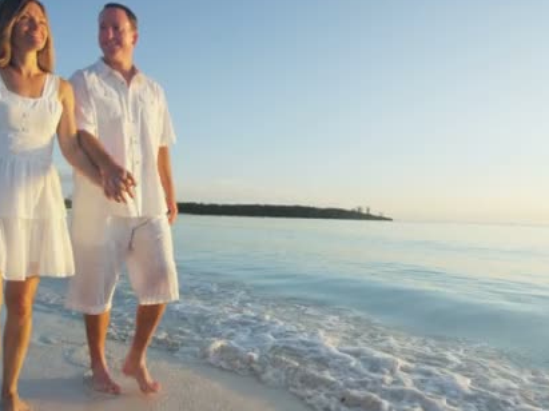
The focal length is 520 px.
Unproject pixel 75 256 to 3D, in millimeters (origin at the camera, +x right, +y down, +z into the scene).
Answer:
(-1074, 278, 2774)

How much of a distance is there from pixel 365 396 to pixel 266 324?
1.97m

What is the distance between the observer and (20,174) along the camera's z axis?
2.19 metres

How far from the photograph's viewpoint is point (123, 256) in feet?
9.40

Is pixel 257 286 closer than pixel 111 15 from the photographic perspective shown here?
No

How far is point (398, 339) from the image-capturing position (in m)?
4.74

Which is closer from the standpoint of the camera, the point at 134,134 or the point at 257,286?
the point at 134,134

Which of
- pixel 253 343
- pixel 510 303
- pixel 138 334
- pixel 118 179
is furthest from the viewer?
pixel 510 303

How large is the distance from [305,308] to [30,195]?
4.30 metres

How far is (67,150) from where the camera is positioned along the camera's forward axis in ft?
8.18

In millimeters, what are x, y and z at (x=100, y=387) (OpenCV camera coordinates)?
(-952, 999, 2815)

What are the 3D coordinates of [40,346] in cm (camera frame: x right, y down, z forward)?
(-164, 99, 359)

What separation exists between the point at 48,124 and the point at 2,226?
1.62ft

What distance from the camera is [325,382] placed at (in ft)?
10.6

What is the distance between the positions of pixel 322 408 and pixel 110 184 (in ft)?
5.35

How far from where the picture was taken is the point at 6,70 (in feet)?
7.25

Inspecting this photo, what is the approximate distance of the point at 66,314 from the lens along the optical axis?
15.9ft

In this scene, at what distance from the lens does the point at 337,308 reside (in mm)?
6191

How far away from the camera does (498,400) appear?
318 cm

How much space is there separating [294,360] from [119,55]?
2323 millimetres

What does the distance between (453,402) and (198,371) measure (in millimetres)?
1557

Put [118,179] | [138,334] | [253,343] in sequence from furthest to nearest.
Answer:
[253,343] → [138,334] → [118,179]

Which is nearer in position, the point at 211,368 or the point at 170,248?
the point at 170,248
